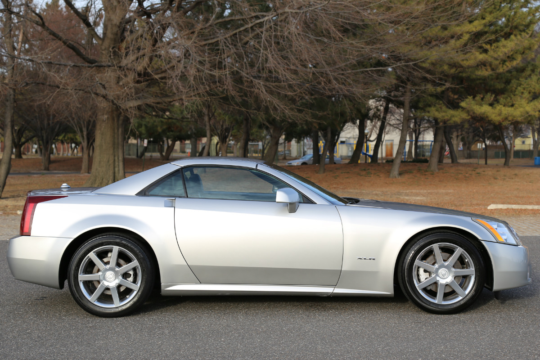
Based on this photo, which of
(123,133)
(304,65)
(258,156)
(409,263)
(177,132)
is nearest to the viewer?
(409,263)

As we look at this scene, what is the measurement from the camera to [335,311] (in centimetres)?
449

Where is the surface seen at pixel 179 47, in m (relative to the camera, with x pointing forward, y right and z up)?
(12.76, -2.37, 3.49)

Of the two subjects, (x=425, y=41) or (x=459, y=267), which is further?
(x=425, y=41)

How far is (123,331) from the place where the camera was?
155 inches

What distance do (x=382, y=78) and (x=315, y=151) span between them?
22.7 m

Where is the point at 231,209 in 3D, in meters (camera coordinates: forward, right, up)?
(4.34, -0.34, -0.26)

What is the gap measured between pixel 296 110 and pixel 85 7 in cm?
836

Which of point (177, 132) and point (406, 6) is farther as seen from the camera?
point (177, 132)

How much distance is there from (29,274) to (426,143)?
72330 mm

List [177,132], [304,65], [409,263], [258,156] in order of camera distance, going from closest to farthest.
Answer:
[409,263]
[304,65]
[177,132]
[258,156]

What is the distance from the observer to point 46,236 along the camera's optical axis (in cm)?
432

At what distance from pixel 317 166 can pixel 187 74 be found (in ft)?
68.3

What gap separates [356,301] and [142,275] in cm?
207

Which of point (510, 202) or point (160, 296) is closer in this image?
point (160, 296)

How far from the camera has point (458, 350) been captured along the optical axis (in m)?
3.51

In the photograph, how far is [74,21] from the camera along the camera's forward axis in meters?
22.8

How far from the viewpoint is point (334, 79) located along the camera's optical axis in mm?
14445

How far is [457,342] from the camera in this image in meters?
3.67

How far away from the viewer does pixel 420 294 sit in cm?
427

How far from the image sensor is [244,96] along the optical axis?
16.5m

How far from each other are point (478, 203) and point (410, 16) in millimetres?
5764

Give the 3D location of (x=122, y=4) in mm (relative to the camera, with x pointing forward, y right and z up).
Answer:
(15055, -4560, 5423)
